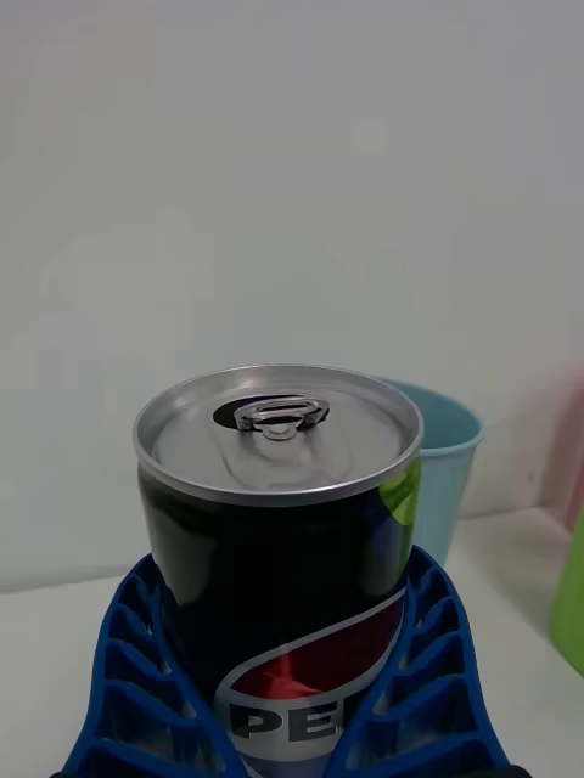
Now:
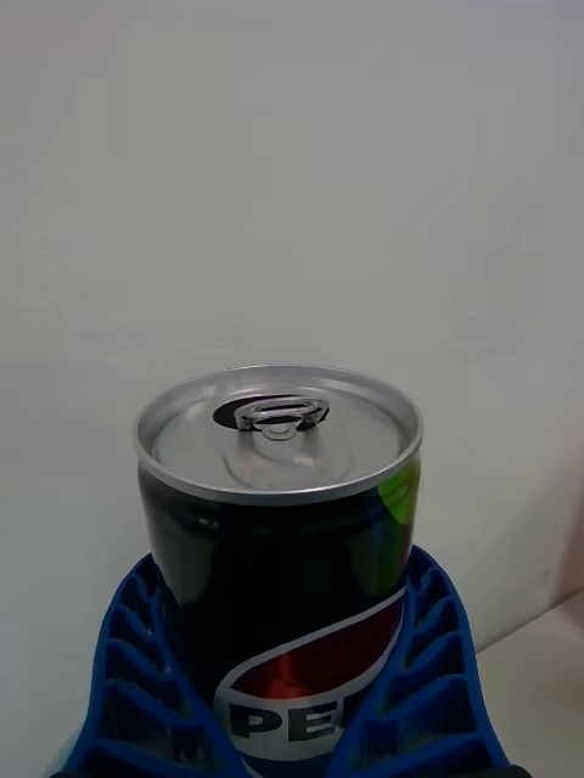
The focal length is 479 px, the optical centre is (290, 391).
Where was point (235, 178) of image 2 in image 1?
[373, 161]
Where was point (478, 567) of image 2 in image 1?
[481, 441]
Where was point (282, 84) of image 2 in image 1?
[400, 123]
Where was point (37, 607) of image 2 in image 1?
[246, 358]
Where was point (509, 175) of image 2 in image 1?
[509, 180]
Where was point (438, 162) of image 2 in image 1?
[470, 168]
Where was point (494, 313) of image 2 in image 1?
[498, 259]
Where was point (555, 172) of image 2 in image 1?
[538, 183]
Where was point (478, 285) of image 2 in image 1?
[489, 239]
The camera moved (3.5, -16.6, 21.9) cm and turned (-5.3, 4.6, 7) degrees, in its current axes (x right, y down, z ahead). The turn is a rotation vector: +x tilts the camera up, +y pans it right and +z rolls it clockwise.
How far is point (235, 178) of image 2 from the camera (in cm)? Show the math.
Match in image 1: (373, 161)
Lens distortion: small
Without the rotation = (373, 161) rotated by (5.3, -4.6, -7) degrees = (305, 100)
Shift in y = 100 - 178 = -78 px
Pixels from centre = 100 - 391 = -291 px
Depth = (focal length × move down - pixels from centre × move ahead) / shift = (479 × (-16.6) - (-291) × 21.9) / (-78) = (-7951.4 - (-6372.9)) / (-78) = -1578.5 / (-78) = 20.2 cm
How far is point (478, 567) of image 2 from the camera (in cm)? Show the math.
Match in image 1: (481, 441)
Lens distortion: small
Without the rotation = (481, 441) rotated by (5.3, -4.6, -7) degrees = (439, 375)
Shift in y = 375 - 567 = -192 px
Pixels from centre = 375 - 391 = -16 px
Depth = (focal length × move down - pixels from centre × move ahead) / shift = (479 × (-16.6) - (-16) × 21.9) / (-192) = (-7951.4 - (-350.4)) / (-192) = -7601 / (-192) = 39.6 cm
